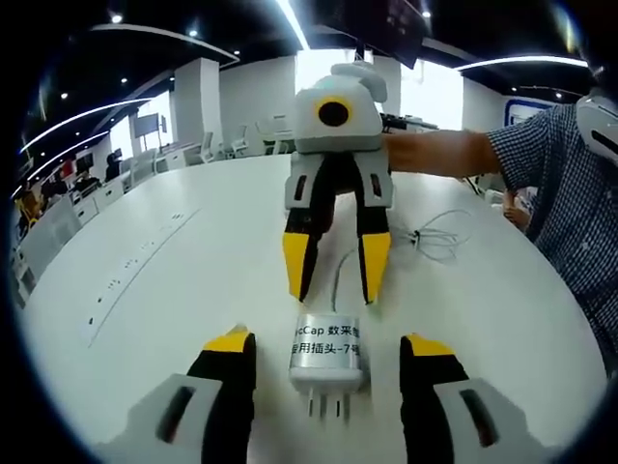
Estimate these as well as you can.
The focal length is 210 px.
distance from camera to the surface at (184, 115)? 271 cm
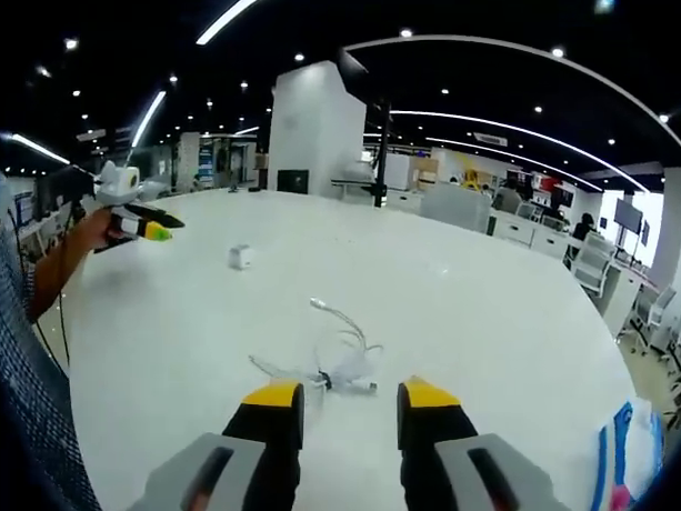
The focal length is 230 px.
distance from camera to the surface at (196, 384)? 16 cm
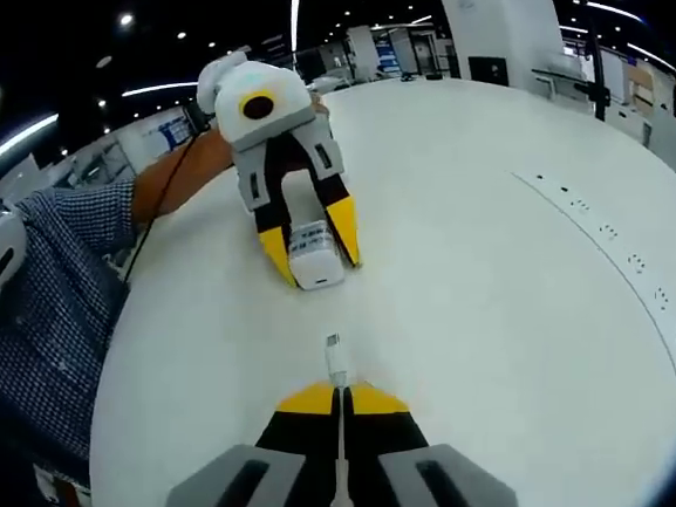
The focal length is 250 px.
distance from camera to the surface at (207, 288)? 23 cm
